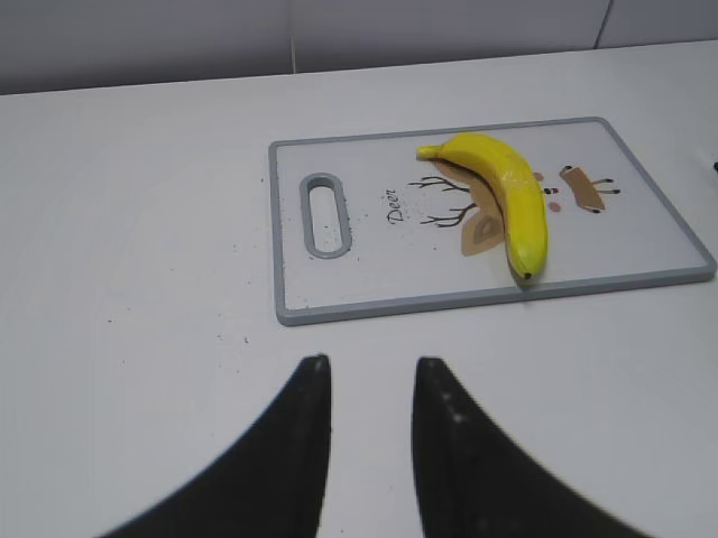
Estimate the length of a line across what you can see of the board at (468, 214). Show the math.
Real size: about 36.4 cm
Edges: (273, 234), (663, 195)
Apparent size = sqrt((663 - 273)^2 + (234 - 195)^2) = 392 px
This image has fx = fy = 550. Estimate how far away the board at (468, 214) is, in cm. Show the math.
Distance from the camera = focal length * real size / apparent size = 550 * 36.4 / 392 = 51.1 cm
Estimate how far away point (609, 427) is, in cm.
36.9
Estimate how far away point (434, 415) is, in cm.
9.3
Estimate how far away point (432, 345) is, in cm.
41.1
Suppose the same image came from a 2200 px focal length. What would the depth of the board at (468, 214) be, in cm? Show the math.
Distance from the camera = focal length * real size / apparent size = 2200 * 36.4 / 392 = 204.3 cm
